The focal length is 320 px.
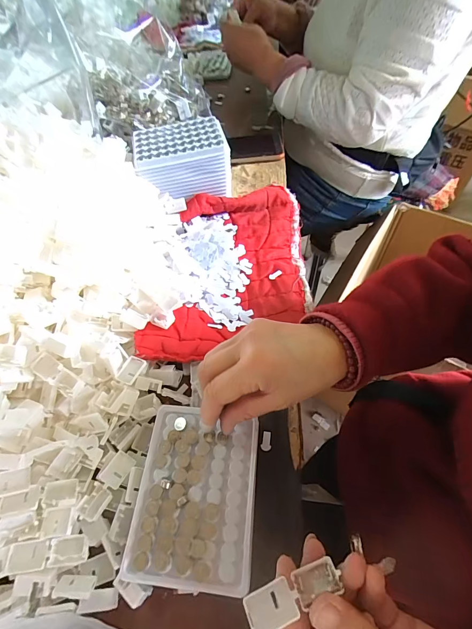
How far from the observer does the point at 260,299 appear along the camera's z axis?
0.40 metres

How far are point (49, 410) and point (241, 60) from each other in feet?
2.35

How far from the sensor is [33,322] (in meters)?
0.31

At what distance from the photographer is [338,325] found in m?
0.25

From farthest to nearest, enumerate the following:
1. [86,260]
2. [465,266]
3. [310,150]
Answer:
[310,150] → [86,260] → [465,266]

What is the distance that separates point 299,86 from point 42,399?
61.8cm

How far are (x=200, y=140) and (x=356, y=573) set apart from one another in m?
0.47

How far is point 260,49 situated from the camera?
0.60 metres

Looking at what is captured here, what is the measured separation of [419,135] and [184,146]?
0.52 metres

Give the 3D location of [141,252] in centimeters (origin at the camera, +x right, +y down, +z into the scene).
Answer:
(-11.8, -7.7, 40.2)

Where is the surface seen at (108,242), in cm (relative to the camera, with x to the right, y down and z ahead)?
(-14.9, -8.5, 37.8)

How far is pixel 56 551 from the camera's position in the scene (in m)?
0.25

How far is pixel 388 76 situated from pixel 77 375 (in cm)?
60.0

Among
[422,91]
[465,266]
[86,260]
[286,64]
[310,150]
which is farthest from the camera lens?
[310,150]

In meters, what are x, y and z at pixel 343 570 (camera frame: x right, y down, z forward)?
(0.062, 0.147, 0.186)

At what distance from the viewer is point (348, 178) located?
27.80 inches

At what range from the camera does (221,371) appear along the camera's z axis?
24.9 cm

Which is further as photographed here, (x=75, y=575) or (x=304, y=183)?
(x=304, y=183)

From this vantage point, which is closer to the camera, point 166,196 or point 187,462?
point 187,462

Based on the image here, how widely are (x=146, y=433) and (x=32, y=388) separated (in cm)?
11.5

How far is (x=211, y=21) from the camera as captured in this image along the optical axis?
0.97 m

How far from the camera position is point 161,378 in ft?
1.10

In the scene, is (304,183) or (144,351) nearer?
(144,351)
